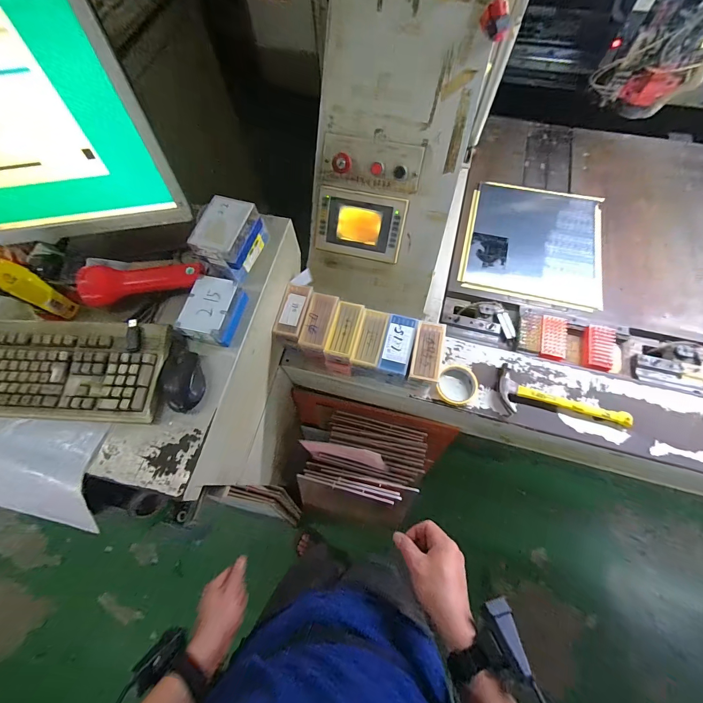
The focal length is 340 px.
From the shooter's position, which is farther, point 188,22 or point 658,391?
point 188,22

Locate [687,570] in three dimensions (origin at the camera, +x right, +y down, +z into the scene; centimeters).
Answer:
(126.1, 81.8, 130.0)

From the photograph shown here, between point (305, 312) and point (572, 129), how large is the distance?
1.160 metres

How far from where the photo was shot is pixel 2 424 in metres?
0.576

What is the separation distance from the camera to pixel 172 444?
0.545 meters

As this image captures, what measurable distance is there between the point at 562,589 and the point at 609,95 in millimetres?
1739

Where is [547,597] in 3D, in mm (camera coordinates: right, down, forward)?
(754, 940, 1333)

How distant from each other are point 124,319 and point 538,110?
60.12 inches

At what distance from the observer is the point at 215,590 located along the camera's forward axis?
0.557 metres

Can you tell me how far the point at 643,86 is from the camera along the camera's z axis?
948 millimetres

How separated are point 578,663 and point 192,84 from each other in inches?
96.48

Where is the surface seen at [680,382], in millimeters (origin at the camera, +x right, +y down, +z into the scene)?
(790, 72, 815)

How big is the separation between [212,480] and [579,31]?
163.1 centimetres

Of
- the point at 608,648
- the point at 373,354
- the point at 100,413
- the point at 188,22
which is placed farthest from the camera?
the point at 608,648

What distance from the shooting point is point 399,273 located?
0.772 metres

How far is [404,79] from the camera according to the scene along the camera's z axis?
60.5cm

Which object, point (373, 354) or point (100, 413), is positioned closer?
point (100, 413)

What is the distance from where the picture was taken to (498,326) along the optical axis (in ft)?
2.893

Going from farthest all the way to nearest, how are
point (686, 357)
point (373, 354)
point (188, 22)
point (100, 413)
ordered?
point (188, 22), point (686, 357), point (373, 354), point (100, 413)

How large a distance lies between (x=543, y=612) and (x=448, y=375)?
1189 mm

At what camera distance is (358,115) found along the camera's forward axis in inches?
25.51

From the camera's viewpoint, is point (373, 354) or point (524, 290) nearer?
point (373, 354)

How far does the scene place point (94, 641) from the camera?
1.494m
